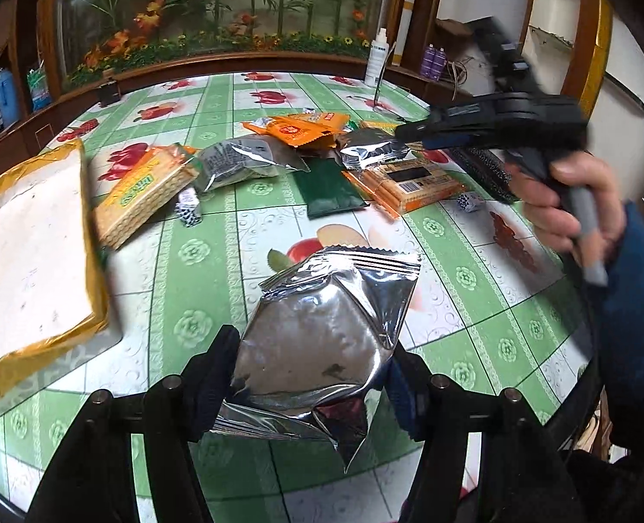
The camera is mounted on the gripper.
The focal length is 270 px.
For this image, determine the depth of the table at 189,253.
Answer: I'd say 6.7 in.
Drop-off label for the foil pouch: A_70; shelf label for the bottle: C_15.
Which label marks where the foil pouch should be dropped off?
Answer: A_70
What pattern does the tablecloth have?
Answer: Green and white checks with fruit and flowers
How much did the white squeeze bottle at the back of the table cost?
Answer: Can't tell from the photo.
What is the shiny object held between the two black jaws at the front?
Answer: It is a sealed silver foil packet.
